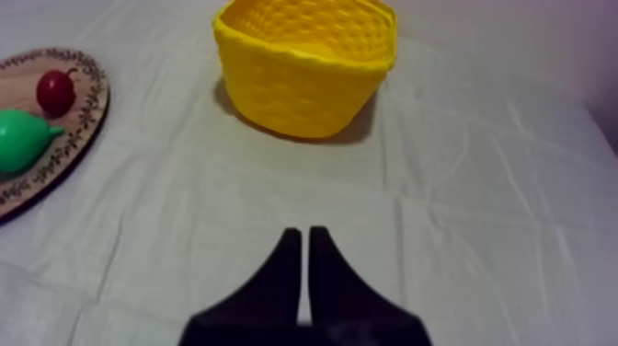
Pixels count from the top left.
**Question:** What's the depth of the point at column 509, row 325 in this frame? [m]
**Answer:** 0.278 meters

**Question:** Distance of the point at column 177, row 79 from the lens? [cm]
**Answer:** 39.9 centimeters

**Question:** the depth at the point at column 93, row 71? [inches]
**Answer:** 14.3 inches

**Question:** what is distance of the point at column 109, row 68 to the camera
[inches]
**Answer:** 15.3 inches

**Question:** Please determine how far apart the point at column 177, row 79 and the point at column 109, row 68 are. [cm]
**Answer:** 10.0 centimeters

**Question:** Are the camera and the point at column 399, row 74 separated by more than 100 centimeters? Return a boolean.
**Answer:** false

